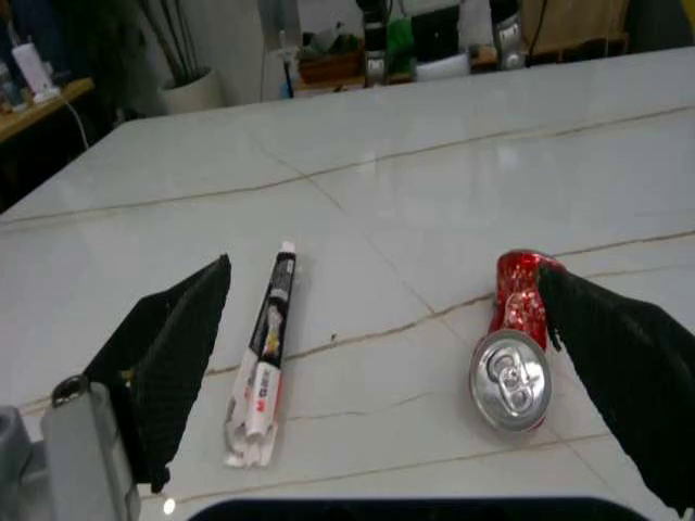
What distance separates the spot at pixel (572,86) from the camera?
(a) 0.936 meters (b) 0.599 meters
(b) 0.599 meters
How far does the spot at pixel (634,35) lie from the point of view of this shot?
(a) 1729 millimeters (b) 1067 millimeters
(a) 1729 millimeters
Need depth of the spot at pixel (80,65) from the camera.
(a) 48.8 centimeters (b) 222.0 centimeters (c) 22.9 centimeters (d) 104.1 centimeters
(b) 222.0 centimeters
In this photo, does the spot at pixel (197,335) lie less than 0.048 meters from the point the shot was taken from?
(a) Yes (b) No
(b) No
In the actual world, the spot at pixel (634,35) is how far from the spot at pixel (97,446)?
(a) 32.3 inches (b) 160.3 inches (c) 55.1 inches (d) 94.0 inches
(d) 94.0 inches
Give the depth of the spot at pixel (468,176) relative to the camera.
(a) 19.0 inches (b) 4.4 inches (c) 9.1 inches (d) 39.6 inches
(a) 19.0 inches
